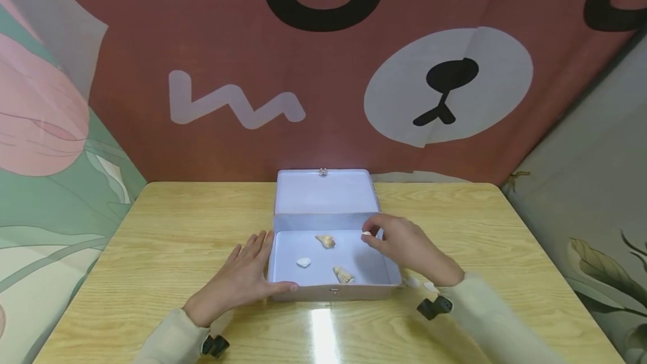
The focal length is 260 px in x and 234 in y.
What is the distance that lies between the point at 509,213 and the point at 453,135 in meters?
0.280

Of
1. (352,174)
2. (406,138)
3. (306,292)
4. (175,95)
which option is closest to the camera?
(306,292)

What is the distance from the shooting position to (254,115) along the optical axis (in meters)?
0.561

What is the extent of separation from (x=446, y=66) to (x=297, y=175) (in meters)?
0.429

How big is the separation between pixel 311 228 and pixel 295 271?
0.110 meters

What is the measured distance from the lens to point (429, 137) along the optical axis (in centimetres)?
64.1

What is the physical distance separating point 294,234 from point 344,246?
0.384 ft

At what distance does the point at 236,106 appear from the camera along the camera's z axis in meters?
0.547

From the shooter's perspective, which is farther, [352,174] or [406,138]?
[352,174]

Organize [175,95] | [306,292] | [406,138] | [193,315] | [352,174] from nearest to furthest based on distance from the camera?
[193,315]
[306,292]
[175,95]
[406,138]
[352,174]

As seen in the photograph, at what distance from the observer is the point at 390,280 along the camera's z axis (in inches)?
21.64

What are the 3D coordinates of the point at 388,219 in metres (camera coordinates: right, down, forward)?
(0.111, 0.072, 0.457)

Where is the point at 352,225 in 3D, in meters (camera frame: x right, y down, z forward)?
(0.066, 0.112, 0.622)

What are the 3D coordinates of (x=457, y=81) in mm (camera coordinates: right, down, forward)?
(268, -225, 540)

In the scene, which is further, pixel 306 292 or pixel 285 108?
pixel 285 108

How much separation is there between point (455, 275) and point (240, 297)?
1.060ft

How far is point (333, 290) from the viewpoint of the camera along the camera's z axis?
18.92 inches

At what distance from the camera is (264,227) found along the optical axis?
63.9 centimetres

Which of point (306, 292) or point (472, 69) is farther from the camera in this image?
point (472, 69)

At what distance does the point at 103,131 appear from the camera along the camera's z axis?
1.821ft

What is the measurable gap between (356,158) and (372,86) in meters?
0.217

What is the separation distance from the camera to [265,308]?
50.6 centimetres

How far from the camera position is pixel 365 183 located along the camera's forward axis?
691mm
